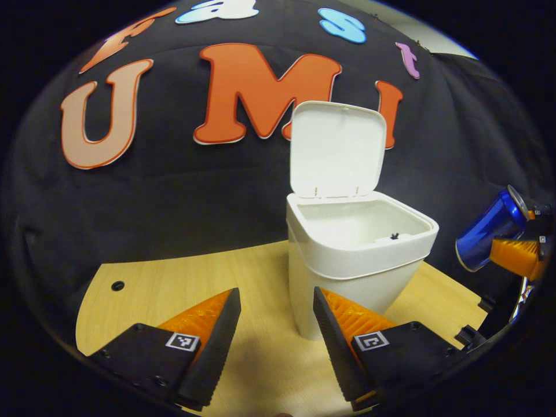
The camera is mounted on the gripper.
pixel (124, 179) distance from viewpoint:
331 mm
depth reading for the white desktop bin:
152 mm
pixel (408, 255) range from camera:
168 mm
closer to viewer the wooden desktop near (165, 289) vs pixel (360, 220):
Pixel (360, 220)
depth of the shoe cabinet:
Not found
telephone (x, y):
Not in this picture
